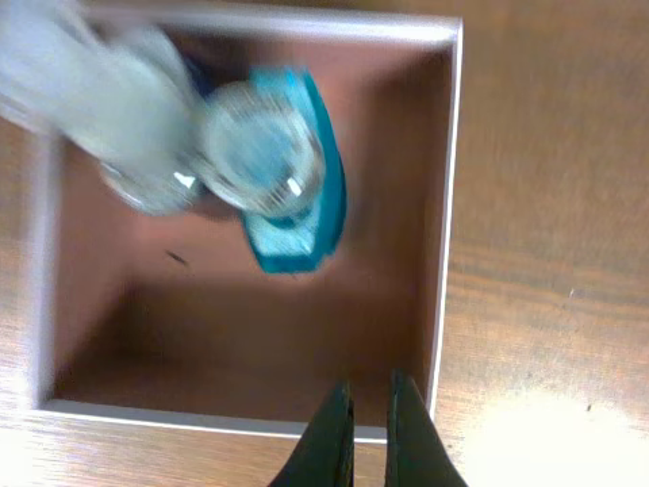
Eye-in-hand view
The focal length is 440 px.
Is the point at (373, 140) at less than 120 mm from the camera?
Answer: no
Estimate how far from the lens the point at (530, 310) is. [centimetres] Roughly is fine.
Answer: 29 cm
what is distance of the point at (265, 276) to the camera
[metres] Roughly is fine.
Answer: 0.30 m
